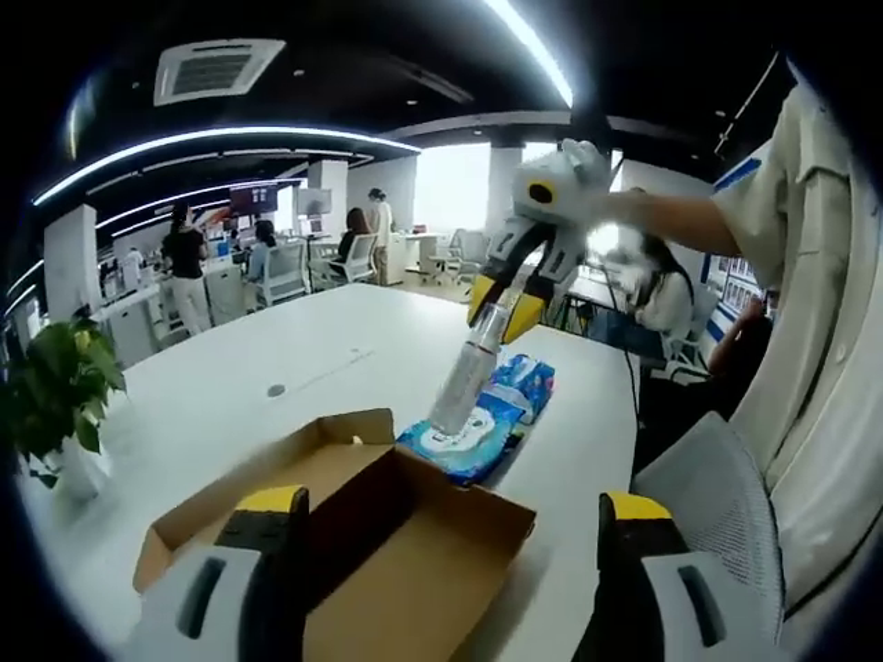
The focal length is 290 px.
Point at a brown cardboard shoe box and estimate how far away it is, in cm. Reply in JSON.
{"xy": [431, 545], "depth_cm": 26.3}
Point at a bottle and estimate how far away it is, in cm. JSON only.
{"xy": [476, 362], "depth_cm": 24.7}
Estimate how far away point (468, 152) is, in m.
3.913
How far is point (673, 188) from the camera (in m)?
2.624
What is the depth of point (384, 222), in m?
3.167
